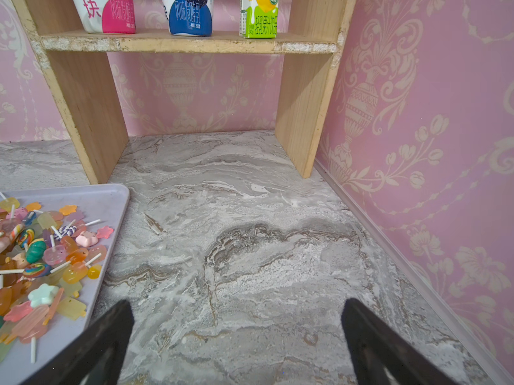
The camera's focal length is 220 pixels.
Prompt: What's the approach distance from the fingertips to the tray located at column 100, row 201?
A. 24.5cm
B. 17.1cm
Response: A. 24.5cm

Prompt: How far apart sideways are the gripper tips and the tray, and in what direction?
A. right: 22.3cm
B. left: 22.3cm
Response: B. left: 22.3cm

